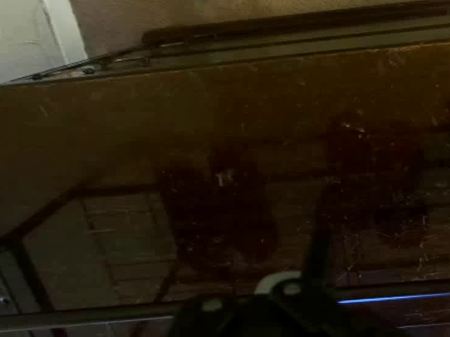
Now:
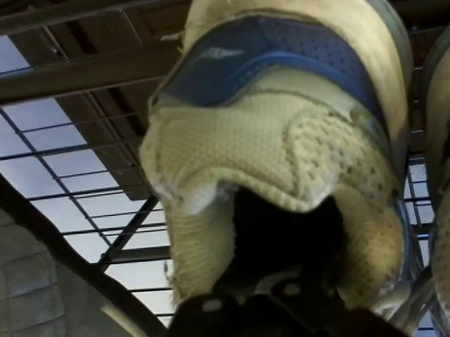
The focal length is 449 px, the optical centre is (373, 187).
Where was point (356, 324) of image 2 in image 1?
on the gripper
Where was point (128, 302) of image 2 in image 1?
out of view
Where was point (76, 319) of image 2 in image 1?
out of view
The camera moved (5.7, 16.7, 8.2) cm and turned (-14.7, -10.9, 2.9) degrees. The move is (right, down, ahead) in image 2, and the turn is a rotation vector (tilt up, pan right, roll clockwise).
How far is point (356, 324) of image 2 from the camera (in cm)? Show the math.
Match in image 1: it moves with the camera, so can't triangulate
Depth: about 9.3 cm
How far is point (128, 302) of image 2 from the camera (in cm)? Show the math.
Match in image 1: out of view, so can't triangulate
Depth: about 30.3 cm
